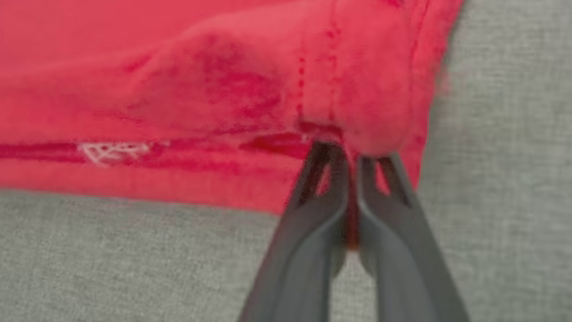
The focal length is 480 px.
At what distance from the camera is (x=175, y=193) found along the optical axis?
19.2 centimetres

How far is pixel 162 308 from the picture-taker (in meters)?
0.182

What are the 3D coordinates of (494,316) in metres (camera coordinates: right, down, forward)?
(0.063, 0.047, 0.143)

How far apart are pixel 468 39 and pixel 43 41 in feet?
0.664

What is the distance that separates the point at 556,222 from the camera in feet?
0.469

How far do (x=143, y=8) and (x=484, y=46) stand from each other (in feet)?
0.521

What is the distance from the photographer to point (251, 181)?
0.584 feet

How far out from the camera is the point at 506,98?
0.521 ft

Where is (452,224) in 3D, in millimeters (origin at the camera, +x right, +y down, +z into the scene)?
(54, 21, 153)

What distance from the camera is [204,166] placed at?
0.185 m

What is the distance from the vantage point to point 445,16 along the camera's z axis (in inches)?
6.86

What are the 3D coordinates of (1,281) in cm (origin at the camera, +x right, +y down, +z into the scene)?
(-11.4, 4.8, 21.0)

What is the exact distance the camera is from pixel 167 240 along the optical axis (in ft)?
0.616

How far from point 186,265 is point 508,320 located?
0.362 feet

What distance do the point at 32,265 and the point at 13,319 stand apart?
0.068 ft

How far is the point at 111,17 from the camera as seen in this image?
0.236 meters

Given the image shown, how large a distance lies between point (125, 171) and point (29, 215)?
0.047 metres
